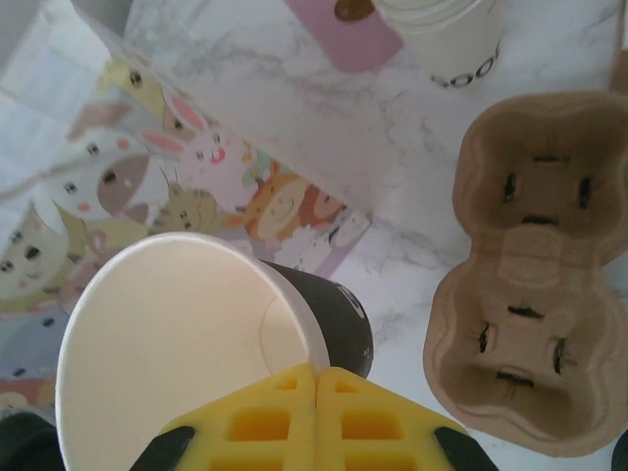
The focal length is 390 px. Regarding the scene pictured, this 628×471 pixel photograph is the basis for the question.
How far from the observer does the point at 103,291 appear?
119 millimetres

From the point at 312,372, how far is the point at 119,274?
0.229 feet

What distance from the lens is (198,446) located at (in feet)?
0.193

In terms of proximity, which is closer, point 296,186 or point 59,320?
point 59,320

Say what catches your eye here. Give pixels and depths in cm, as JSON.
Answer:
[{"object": "carrier", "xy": [535, 275], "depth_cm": 22.8}]

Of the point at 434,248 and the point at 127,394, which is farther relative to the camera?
the point at 434,248

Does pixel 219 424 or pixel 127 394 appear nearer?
pixel 219 424

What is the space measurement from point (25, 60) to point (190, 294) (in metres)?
0.187

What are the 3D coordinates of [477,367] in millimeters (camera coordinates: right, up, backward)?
(113, -90, -267)

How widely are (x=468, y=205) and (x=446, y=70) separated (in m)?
0.136

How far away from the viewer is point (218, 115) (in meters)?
0.206

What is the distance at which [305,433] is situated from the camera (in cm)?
6.2

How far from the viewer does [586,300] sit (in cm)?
22.1

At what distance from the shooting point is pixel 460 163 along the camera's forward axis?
0.872ft

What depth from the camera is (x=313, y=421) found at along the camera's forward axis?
66 millimetres

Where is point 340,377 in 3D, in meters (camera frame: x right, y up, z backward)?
(0.006, -0.030, -0.084)

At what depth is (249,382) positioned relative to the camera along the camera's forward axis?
0.557 ft

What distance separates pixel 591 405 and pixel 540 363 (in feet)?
0.148
